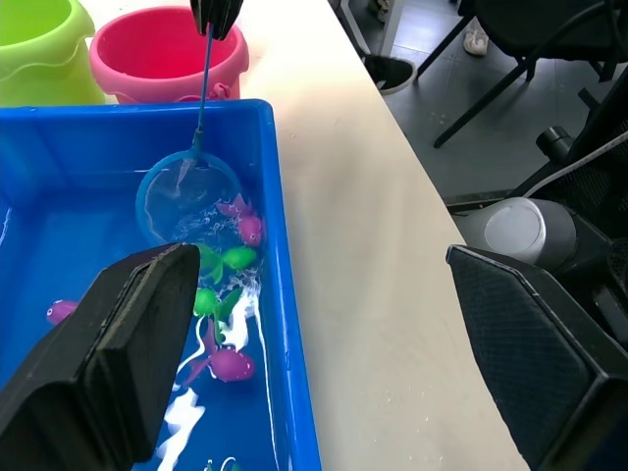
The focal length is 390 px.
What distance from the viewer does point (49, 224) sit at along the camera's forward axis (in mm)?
264

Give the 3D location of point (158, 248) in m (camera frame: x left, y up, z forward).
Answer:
(0.035, -0.003, 0.087)

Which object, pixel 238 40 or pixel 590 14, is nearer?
pixel 238 40

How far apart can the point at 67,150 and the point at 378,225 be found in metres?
0.228

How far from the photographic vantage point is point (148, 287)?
0.218ft

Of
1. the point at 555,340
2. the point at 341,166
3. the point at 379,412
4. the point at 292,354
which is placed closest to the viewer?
the point at 555,340

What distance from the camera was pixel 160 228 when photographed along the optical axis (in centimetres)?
23.6

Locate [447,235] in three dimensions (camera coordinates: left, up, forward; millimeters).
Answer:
(-105, 1, 305)

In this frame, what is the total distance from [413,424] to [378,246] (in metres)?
0.124

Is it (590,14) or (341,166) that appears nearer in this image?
(341,166)

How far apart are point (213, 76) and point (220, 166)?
6.6 centimetres

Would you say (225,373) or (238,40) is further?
(238,40)

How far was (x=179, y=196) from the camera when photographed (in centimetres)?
24.4

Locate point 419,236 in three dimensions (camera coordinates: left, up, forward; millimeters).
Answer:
(-81, 0, 302)

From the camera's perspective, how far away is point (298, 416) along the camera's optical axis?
14.9 centimetres

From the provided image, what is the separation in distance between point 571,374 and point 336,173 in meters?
0.291

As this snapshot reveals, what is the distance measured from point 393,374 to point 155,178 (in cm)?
19.0

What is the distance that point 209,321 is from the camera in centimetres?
22.5

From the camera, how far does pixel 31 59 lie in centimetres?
25.7

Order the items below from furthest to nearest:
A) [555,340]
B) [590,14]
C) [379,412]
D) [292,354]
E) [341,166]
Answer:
[590,14]
[341,166]
[379,412]
[292,354]
[555,340]

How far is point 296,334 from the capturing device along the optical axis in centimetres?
17.0

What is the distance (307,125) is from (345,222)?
12.4 cm

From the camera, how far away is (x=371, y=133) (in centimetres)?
37.2
